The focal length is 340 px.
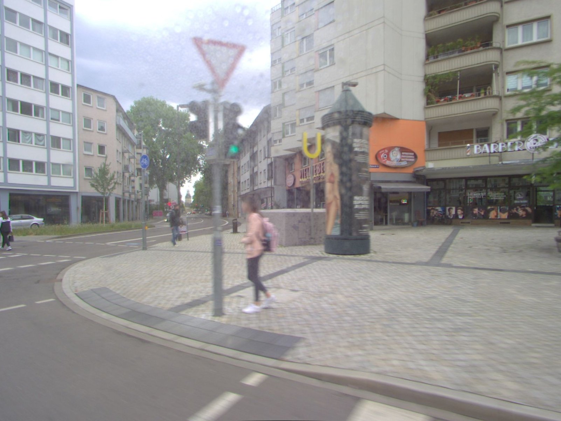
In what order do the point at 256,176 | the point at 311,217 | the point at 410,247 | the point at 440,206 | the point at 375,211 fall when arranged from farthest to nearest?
the point at 256,176 > the point at 375,211 > the point at 440,206 > the point at 311,217 > the point at 410,247

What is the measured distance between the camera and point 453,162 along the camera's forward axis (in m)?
21.9

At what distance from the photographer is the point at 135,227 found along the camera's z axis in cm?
3049

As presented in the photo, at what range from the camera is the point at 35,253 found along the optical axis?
44.6ft

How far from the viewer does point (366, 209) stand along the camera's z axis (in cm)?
1110

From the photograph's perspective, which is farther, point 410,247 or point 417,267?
point 410,247

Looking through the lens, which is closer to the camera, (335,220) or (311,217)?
(335,220)

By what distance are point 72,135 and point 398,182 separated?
35.9 meters

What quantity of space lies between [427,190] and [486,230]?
13.0 feet

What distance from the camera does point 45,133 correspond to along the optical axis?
3667 cm

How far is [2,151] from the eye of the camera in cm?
3333

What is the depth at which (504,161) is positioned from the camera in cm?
2125

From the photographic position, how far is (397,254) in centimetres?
1105

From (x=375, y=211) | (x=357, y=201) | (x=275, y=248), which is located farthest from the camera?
(x=375, y=211)

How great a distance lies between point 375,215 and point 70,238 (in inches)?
773

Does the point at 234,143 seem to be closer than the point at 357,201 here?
Yes

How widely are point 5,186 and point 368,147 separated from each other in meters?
36.8

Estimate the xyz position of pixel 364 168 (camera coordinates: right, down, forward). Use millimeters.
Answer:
(2684, -1294, 11024)

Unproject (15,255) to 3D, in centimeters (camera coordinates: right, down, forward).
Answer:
(-997, 164, 1293)

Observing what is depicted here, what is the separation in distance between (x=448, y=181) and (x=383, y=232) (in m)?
9.25

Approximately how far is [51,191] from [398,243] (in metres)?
38.1

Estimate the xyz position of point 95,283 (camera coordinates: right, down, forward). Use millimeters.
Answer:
(-4169, 1589, 7767)

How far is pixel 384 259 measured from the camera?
33.1 ft
